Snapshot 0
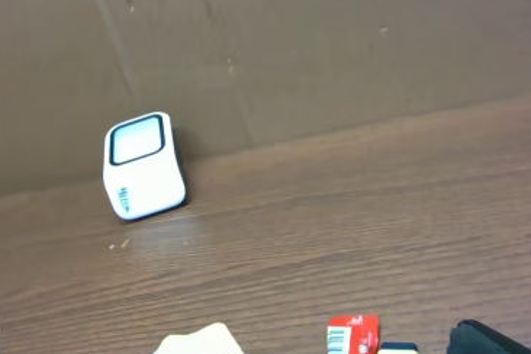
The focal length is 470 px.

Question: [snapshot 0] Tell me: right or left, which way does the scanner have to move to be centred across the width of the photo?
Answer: Right.

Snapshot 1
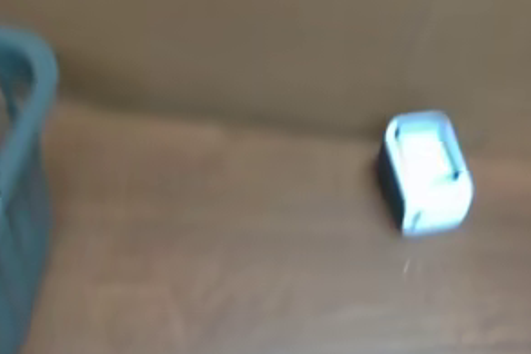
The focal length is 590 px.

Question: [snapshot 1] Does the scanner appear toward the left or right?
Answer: Right.

